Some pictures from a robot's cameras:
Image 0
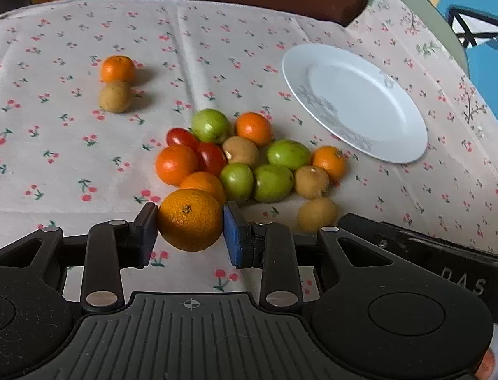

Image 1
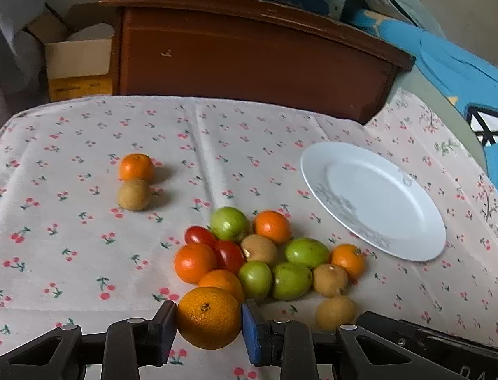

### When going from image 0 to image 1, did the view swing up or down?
up

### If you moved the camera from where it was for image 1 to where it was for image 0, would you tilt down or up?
down

